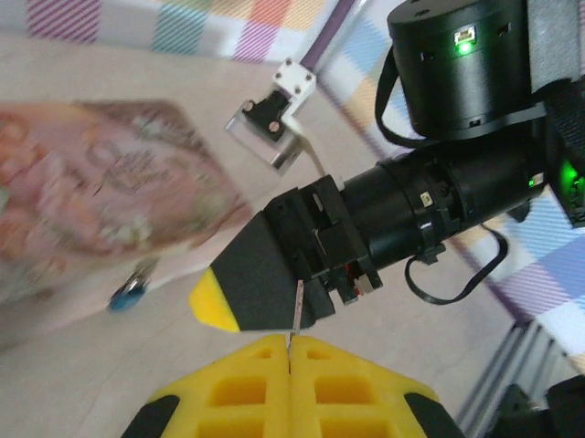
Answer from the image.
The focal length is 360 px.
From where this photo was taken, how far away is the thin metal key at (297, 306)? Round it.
Along the camera's viewing axis, the thin metal key at (297, 306) is 16 cm out.

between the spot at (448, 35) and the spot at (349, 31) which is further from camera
Of the pair the spot at (448, 35) and the spot at (349, 31), the one farther out is the spot at (349, 31).

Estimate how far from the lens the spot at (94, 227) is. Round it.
From where the picture was taken, the spot at (94, 227) is about 27 cm away.

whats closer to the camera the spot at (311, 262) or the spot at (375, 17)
Of the spot at (375, 17) and the spot at (311, 262), the one nearer the lens is the spot at (311, 262).

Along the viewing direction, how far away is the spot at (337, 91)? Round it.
The range from the camera to the spot at (337, 91) is 89 cm.

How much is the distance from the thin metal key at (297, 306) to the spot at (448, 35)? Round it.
The Euclidean distance from the thin metal key at (297, 306) to the spot at (448, 35) measures 13 cm.

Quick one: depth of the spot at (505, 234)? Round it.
The spot at (505, 234) has a depth from the camera of 70 cm.

